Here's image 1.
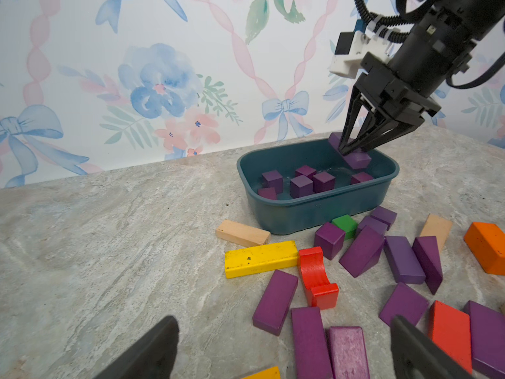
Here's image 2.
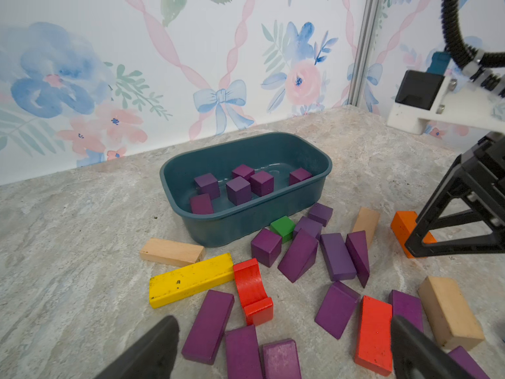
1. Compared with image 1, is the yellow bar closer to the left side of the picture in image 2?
yes
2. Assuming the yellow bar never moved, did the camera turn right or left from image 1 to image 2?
right
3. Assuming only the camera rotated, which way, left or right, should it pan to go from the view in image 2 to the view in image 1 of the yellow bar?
left
